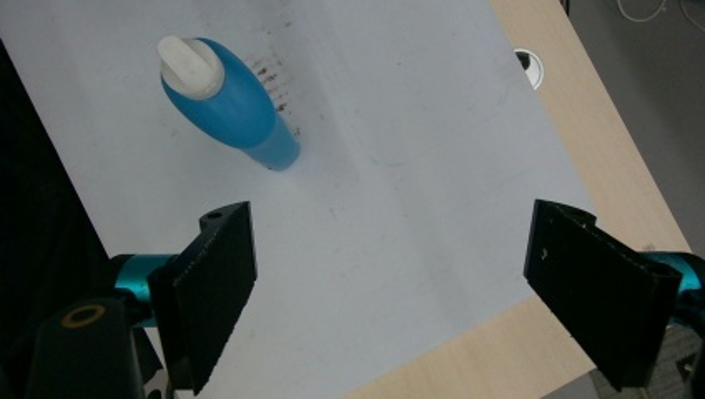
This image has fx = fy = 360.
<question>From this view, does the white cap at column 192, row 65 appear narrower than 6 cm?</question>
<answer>Yes</answer>
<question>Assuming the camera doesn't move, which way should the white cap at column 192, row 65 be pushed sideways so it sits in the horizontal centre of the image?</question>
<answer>Right</answer>
